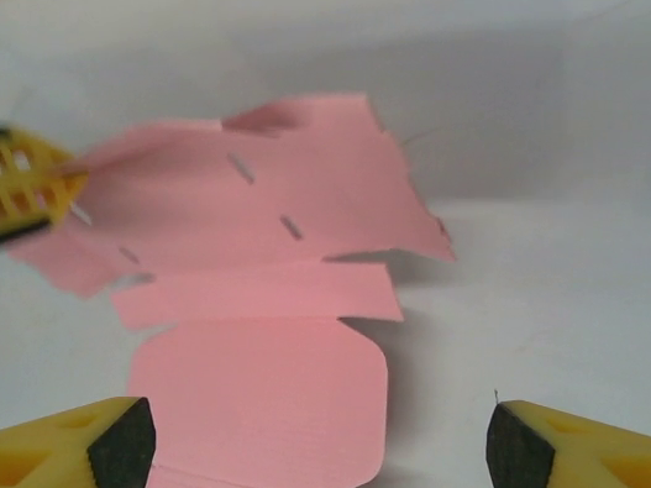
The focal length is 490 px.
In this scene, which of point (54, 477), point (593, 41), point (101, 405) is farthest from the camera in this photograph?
point (593, 41)

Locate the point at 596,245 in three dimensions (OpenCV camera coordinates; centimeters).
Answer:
(14.9, 0.1, 27.0)

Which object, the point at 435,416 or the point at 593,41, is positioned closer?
the point at 435,416

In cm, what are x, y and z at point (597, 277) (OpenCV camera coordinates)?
(14.7, 1.8, 26.5)

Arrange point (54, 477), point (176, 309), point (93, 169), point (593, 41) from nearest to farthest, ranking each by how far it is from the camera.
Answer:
point (54, 477), point (93, 169), point (593, 41), point (176, 309)

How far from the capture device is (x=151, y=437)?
3.68 inches

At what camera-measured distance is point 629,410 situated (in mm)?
241

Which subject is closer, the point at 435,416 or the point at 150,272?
the point at 435,416

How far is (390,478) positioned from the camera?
274 mm

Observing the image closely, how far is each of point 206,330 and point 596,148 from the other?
0.921 feet

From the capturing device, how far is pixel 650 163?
271mm

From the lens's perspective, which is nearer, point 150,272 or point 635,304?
point 635,304

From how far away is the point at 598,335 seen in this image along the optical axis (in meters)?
0.256

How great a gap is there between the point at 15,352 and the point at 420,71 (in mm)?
423

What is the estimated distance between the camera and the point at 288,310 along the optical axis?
0.328 metres

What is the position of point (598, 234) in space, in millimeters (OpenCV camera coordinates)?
(151, -5, 271)

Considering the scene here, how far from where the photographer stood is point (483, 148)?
31.3 centimetres

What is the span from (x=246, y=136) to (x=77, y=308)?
29.6cm

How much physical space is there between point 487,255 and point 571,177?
0.066 metres

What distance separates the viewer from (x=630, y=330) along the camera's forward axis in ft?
0.823

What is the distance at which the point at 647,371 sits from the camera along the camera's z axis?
0.243 metres

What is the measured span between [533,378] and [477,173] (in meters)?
0.127

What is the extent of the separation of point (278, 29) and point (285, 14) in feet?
0.051
